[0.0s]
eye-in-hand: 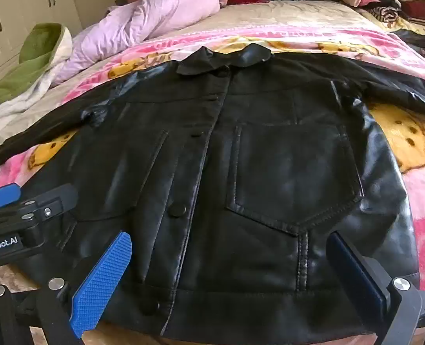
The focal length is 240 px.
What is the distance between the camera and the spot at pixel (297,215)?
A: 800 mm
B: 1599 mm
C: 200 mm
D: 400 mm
C
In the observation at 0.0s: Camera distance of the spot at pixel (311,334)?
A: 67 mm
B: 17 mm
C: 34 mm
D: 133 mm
D
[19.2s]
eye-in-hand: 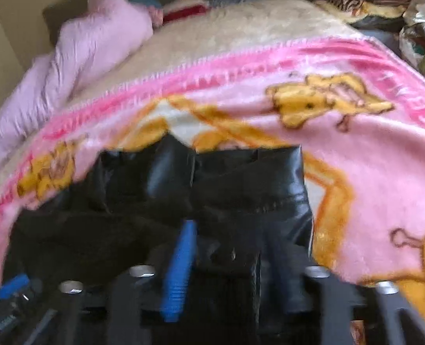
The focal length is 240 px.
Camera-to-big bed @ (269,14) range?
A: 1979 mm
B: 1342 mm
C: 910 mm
C
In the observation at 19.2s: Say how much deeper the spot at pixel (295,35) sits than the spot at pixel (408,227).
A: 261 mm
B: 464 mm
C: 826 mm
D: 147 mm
B
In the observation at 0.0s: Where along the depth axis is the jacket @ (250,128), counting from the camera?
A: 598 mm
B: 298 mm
B
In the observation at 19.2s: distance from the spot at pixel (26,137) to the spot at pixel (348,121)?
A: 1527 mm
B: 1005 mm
B
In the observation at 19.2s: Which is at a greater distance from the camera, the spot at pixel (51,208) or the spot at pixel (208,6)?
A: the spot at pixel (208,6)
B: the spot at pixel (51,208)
A
